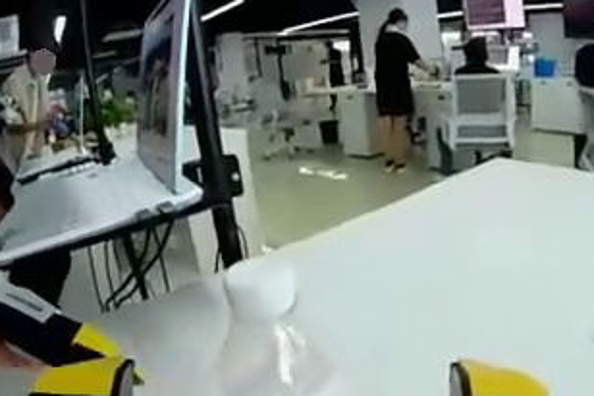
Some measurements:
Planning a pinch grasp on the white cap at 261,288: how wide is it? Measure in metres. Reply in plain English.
The estimated width of the white cap at 261,288 is 0.032 m.
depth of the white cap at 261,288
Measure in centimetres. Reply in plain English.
The estimated depth of the white cap at 261,288 from the camera is 17.7 cm.
